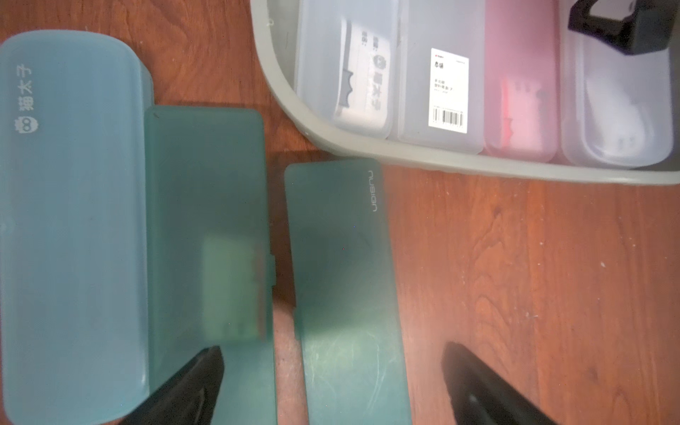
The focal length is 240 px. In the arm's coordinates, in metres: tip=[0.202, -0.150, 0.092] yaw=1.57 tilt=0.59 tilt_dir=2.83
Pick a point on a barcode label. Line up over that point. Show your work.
Barcode label: pixel (447, 117)
Where the gripper would land: (317, 312)
Gap right in the picture ≈ 0.095 m
Gap up in the picture ≈ 0.127 m
Picture right, in the arm's axes = (cos(yaw), sin(yaw)) = (cos(1.57), sin(1.57)) = (0.001, 1.000)
Picture up, in the arm's axes = (-sin(yaw), cos(yaw)) = (-1.000, 0.001)
Move = gap right × picture right + gap up × picture up = 0.095 × (0.001, 1.000) + 0.127 × (-1.000, 0.001) = (-0.127, 0.095) m
New position = tip + move = (0.202, -0.150) + (-0.127, 0.095) = (0.075, -0.055) m
Distance to move = √((-0.127)² + 0.095²) = 0.159 m
Lined up already (within 0.02 m)? 0.159 ≥ 0.02, so no
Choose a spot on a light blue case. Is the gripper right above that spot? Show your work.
Light blue case: pixel (76, 92)
Where the gripper would land: (317, 312)
Gap right in the picture ≈ -0.144 m
Gap up in the picture ≈ 0.127 m
Picture right, in the arm's axes = (cos(yaw), sin(yaw)) = (cos(1.57), sin(1.57)) = (0.001, 1.000)
Picture up, in the arm's axes = (-sin(yaw), cos(yaw)) = (-1.000, 0.001)
Move = gap right × picture right + gap up × picture up = -0.144 × (0.001, 1.000) + 0.127 × (-1.000, 0.001) = (-0.127, -0.144) m
New position = tip + move = (0.202, -0.150) + (-0.127, -0.144) = (0.075, -0.294) m
Distance to move = √((-0.127)² + (-0.144)²) = 0.192 m
Lined up (within 0.02 m)? 0.192 ≥ 0.02, so no
